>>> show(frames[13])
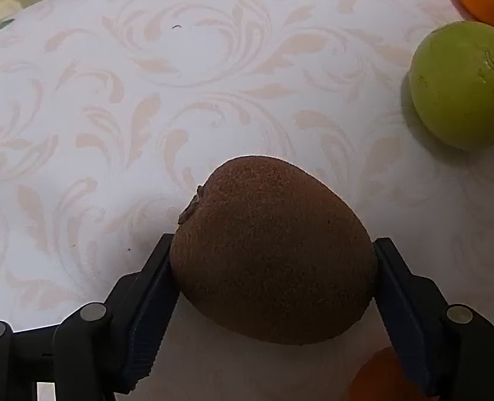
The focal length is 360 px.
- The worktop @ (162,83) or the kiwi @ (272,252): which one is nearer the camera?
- The kiwi
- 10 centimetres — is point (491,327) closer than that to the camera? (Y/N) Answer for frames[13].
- Y
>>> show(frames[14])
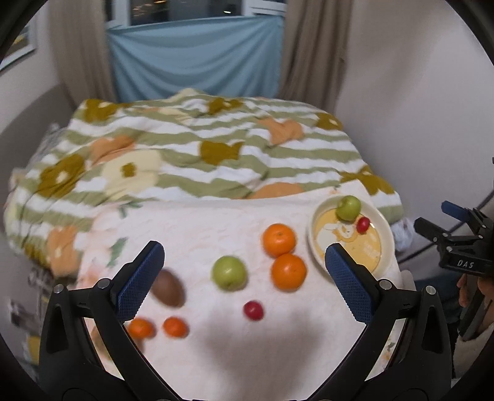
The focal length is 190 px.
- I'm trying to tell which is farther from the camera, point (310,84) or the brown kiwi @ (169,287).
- Point (310,84)
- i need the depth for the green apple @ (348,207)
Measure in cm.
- Approximately 33.1 centimetres
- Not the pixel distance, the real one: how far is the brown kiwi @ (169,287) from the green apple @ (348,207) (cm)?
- Approximately 34.3 centimetres
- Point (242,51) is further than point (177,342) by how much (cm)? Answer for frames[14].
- Approximately 91.8 centimetres
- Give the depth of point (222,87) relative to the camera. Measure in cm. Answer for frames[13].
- Approximately 14.8 centimetres
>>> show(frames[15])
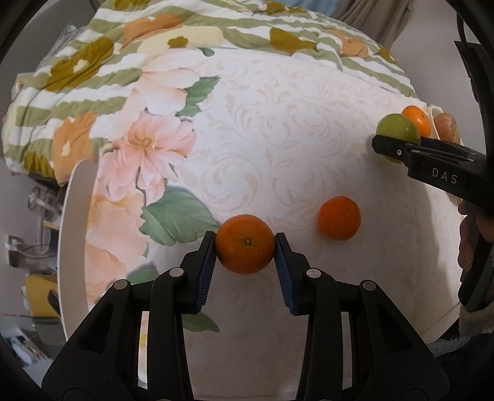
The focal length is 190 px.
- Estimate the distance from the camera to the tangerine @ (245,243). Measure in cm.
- Approximately 9.9 centimetres
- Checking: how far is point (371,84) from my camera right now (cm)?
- Approximately 23.1 centimetres
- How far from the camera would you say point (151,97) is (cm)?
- Approximately 17.7 centimetres
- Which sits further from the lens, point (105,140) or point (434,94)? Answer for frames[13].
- Point (105,140)
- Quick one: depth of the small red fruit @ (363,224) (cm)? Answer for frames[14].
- Approximately 32.9 centimetres
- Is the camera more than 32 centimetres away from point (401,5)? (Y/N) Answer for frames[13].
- N
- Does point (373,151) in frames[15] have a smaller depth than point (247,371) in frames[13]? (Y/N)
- N
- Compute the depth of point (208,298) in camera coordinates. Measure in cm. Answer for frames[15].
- Approximately 12.7 centimetres
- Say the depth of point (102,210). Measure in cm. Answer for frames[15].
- Approximately 13.4 centimetres
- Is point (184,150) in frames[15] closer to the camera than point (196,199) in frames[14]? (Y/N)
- Y
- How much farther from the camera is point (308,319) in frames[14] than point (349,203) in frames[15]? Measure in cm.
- 10.5 centimetres
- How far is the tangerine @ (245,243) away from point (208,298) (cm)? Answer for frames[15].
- Approximately 6.8 centimetres
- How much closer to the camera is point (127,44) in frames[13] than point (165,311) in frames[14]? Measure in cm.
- 8.4 centimetres
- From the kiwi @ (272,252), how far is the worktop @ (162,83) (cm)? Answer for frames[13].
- Approximately 9.6 centimetres
